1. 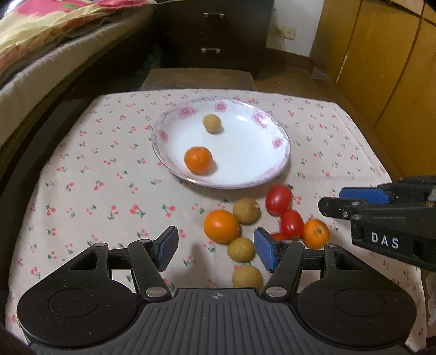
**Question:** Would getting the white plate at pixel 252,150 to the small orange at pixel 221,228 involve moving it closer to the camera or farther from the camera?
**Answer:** closer

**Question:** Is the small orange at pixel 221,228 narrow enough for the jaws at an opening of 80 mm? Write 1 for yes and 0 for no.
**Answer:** 1

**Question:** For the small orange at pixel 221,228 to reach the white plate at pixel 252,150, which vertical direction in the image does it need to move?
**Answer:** up

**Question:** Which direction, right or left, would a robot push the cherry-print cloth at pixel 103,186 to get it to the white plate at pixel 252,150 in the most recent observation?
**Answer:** right

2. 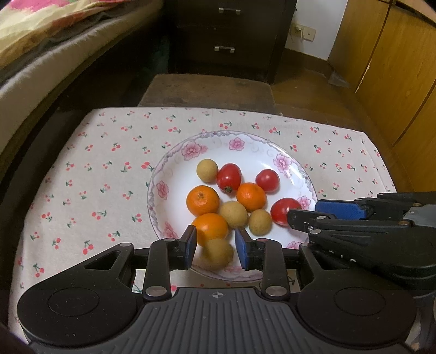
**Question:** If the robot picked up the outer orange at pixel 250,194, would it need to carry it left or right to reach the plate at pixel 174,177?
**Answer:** left

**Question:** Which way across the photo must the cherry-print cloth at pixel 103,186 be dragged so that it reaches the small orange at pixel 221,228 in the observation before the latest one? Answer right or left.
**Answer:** right

